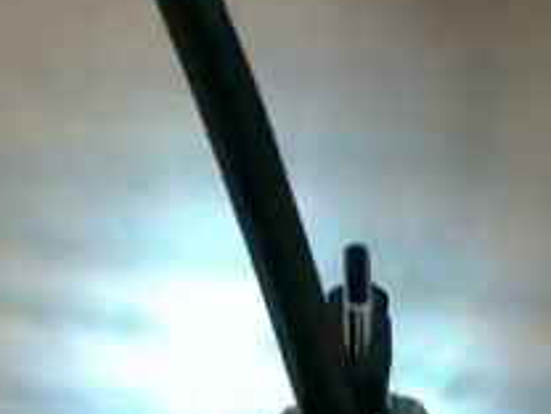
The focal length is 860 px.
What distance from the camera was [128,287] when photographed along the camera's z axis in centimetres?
18.0

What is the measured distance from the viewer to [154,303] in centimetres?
18.1

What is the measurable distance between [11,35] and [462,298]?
101 mm

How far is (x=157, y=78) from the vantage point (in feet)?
0.540

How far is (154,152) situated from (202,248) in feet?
0.071

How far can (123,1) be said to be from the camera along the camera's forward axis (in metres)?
0.161

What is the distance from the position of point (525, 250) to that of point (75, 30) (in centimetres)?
9.6

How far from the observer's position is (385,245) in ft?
0.556

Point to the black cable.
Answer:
(186, 1)

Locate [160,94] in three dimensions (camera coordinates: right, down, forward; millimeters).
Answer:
(-22, -22, 166)

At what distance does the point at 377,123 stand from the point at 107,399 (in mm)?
85

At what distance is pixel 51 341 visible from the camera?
18.7 centimetres

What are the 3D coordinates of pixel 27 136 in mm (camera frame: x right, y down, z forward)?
(-48, -14, 172)

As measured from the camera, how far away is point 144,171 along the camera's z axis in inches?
6.74

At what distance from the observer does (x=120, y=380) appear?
188 mm
